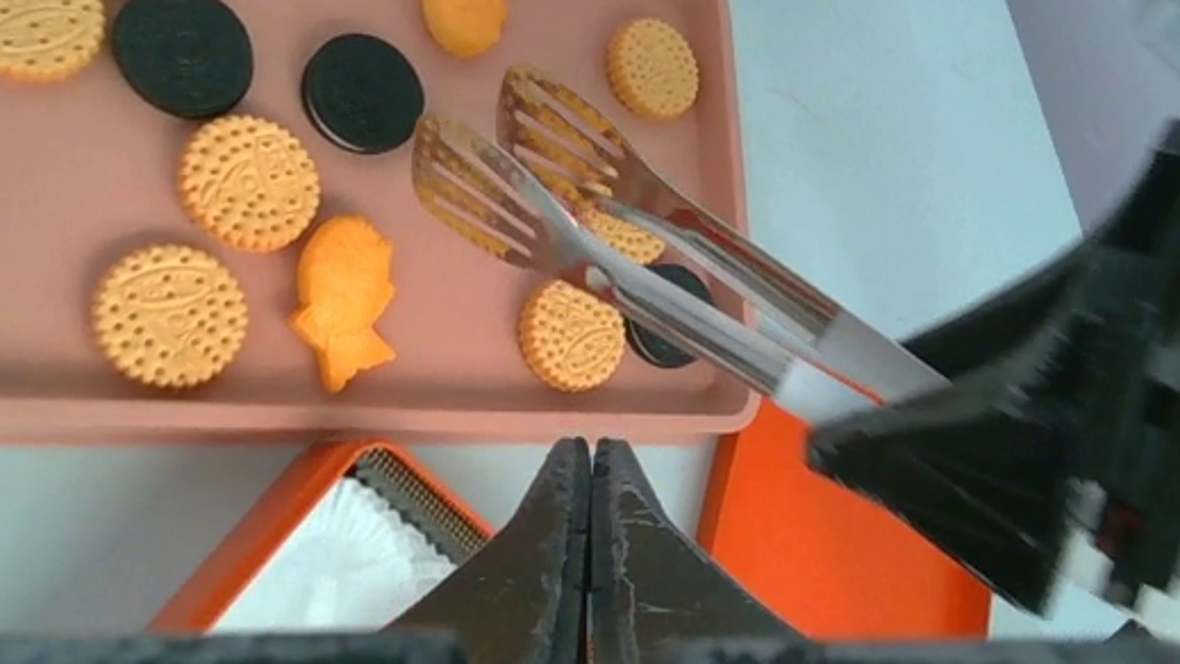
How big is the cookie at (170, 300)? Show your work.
True size ≈ 4.7 cm
Edge pixels: (170, 246), (170, 387)
Size in the image = 387 - 246 = 141 px
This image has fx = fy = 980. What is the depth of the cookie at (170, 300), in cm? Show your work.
Distance from the camera = focal length * true size / size in the image = 980 * 4.7 / 141 = 32.7 cm
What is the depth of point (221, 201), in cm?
33.5
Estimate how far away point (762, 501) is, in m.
0.485
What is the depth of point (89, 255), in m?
0.320
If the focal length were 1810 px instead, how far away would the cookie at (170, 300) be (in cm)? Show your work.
Distance from the camera = focal length * true size / size in the image = 1810 * 4.7 / 141 = 60.3 cm
